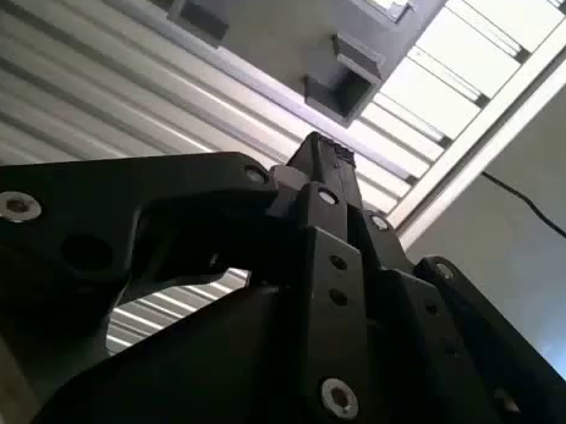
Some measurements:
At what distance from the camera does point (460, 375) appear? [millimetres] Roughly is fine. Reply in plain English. About 76 mm.
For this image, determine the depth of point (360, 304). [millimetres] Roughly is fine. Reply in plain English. 84 mm from the camera.
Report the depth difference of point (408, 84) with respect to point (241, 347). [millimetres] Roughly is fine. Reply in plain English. 255 mm behind.
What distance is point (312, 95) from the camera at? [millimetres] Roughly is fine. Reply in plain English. That's 299 mm.
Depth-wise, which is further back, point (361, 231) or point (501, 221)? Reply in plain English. I'd go with point (501, 221).
